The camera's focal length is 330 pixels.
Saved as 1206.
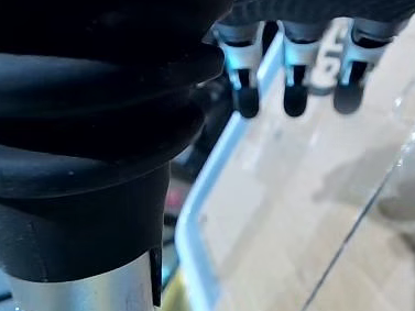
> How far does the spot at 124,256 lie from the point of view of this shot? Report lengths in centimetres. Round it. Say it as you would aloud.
eight centimetres
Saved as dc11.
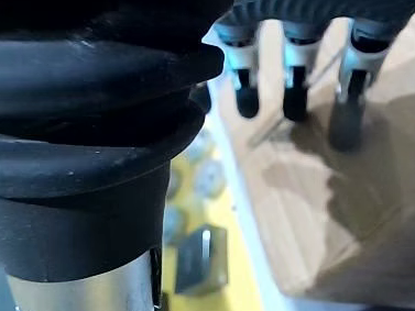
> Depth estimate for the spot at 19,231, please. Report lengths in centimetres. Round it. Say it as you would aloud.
seven centimetres
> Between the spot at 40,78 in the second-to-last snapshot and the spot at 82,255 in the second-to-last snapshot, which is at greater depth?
the spot at 82,255 in the second-to-last snapshot
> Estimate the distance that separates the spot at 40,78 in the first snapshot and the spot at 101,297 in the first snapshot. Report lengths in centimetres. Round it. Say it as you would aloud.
five centimetres
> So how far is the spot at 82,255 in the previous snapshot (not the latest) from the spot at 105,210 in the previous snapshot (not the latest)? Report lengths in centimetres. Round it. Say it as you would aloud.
one centimetre
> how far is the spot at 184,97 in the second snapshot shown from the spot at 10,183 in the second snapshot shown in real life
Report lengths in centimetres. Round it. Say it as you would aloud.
three centimetres
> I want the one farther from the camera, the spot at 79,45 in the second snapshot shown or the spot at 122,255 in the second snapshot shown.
the spot at 122,255 in the second snapshot shown
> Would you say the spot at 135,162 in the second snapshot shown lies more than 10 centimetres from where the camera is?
nope
